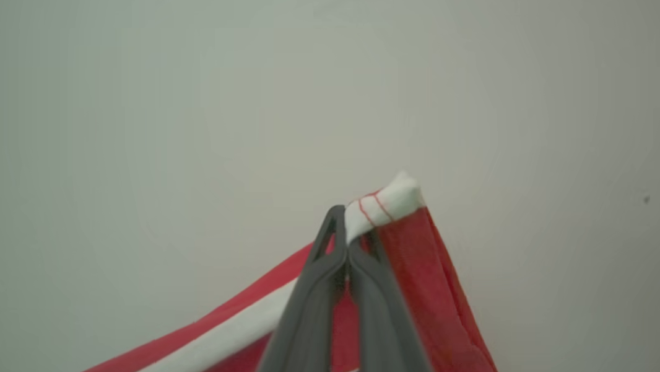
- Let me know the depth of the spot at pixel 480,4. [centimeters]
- 25.0 centimeters
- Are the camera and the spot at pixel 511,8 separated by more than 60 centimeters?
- Nope
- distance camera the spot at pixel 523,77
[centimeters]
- 24.7 centimeters
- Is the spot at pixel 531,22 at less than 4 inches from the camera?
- Nope
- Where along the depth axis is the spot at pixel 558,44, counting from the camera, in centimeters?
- 24.0 centimeters
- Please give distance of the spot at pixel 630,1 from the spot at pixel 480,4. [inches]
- 4.9 inches
